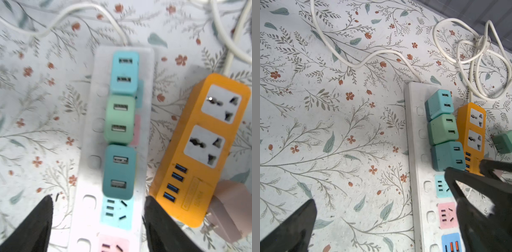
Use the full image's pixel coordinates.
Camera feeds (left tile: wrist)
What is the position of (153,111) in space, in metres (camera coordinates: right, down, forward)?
(0.036, -0.019, 0.208)

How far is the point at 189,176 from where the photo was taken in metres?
0.17

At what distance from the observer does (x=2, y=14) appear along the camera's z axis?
21.5cm

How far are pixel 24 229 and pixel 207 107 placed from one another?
19.6 cm

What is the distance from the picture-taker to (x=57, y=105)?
0.653 ft

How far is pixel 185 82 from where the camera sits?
0.22 meters

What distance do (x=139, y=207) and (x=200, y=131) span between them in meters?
0.10

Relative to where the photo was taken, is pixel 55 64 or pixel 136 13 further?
pixel 136 13

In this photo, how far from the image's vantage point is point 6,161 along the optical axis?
18.1 cm

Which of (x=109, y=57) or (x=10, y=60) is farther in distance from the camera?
(x=10, y=60)

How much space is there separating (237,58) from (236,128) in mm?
106

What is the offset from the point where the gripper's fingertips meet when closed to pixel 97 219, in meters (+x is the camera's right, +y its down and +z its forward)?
(-0.015, 0.047, 0.059)

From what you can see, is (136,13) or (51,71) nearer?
(51,71)

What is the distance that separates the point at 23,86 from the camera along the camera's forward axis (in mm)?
199

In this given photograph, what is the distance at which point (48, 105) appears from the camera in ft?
0.65

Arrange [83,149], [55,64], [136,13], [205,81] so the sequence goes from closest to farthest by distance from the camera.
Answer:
1. [83,149]
2. [205,81]
3. [55,64]
4. [136,13]

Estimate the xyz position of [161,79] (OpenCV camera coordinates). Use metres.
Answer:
(0.049, -0.063, 0.217)

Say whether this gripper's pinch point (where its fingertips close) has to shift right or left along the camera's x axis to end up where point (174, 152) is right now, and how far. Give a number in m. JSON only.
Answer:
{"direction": "right", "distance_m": 0.070}

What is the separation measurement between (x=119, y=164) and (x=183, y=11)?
0.801 feet

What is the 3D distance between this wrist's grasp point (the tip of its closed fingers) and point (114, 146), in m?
0.04

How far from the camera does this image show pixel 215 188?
7.28 inches

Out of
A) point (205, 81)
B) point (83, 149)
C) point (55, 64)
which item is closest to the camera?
point (83, 149)

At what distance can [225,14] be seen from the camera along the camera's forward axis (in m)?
0.24

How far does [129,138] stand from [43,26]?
0.784 ft

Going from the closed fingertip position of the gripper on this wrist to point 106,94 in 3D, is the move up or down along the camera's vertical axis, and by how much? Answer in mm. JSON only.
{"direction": "up", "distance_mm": 86}

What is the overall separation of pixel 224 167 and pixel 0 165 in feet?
1.00

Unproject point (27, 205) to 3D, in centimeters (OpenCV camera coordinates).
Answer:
(-13.6, 10.2, 17.5)
